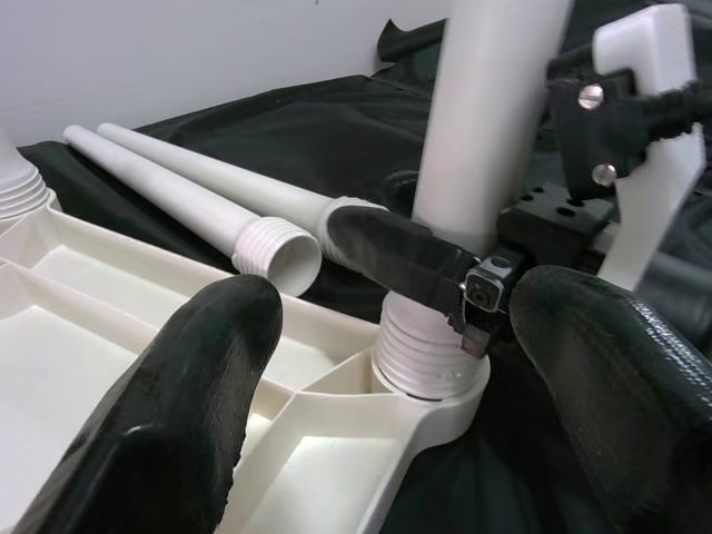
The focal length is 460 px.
The depth at the corner socket at (428,378) is 18.9 centimetres.
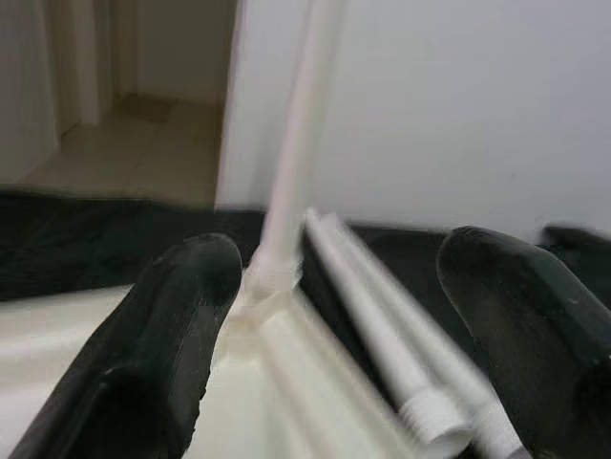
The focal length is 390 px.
The depth at the spot at pixel (362,292) is 37.4 centimetres.
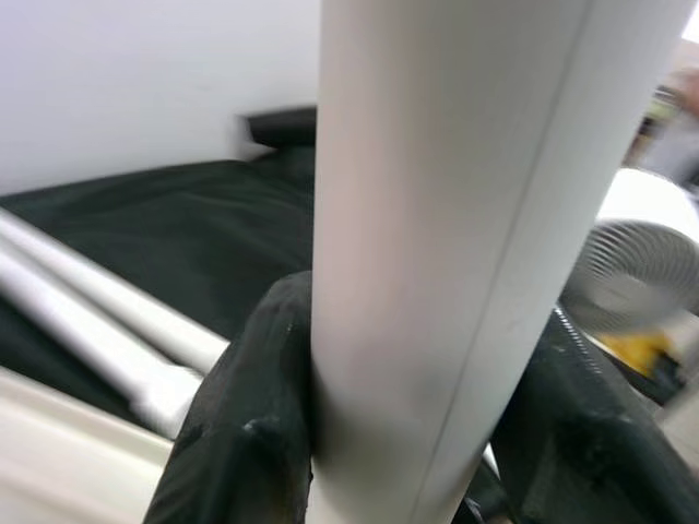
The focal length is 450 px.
The depth at the spot at pixel (590,123) is 5.0 centimetres.
